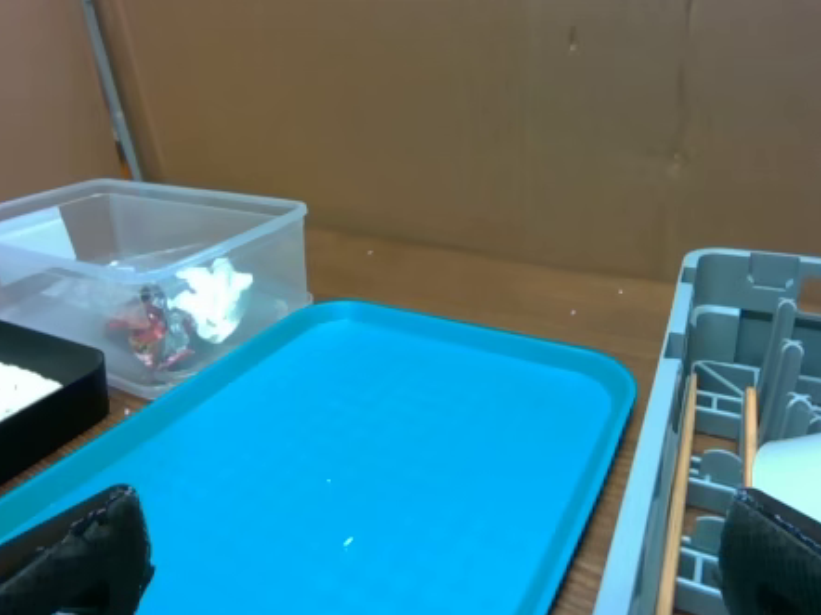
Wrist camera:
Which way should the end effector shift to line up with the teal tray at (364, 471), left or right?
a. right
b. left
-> b
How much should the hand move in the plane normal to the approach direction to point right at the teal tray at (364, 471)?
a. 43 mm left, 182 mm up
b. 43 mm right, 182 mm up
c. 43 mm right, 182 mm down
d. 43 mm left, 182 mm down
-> d
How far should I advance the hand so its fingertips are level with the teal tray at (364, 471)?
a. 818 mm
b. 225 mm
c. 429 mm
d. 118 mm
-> b
